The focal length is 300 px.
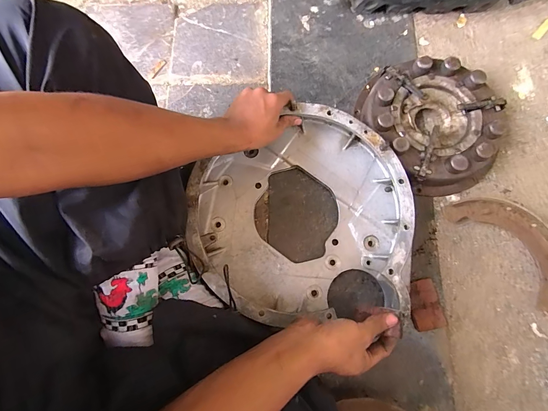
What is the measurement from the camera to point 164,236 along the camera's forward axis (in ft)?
1.304

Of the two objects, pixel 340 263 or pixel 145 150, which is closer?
pixel 145 150

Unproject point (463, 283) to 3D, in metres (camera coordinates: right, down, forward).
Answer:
(0.317, 0.130, 0.500)

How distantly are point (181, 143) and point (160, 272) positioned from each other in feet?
0.643

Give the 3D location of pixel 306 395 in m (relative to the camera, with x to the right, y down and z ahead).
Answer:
(0.038, 0.218, 0.344)

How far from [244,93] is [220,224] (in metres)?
0.219

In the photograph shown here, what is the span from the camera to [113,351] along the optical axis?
0.364m

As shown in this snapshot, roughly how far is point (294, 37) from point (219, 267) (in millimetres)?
478

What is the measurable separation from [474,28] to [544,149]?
0.905ft

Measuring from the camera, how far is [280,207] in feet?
1.759

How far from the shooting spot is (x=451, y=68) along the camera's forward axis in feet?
1.703

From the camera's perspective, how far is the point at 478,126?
51.2 centimetres

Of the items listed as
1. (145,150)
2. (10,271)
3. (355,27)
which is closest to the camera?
(145,150)

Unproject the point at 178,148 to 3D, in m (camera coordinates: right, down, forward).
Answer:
(-0.109, -0.065, 0.341)

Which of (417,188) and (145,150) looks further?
(417,188)

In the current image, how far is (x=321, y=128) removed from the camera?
1.783 feet

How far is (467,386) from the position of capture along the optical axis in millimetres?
467

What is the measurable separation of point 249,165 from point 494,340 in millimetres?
493

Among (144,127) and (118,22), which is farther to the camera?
(118,22)

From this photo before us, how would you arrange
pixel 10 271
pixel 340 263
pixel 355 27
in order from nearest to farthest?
pixel 10 271 < pixel 340 263 < pixel 355 27

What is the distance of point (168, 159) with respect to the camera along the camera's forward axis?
0.337m

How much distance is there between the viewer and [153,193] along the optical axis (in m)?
0.383

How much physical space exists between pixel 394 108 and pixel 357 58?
0.148 m
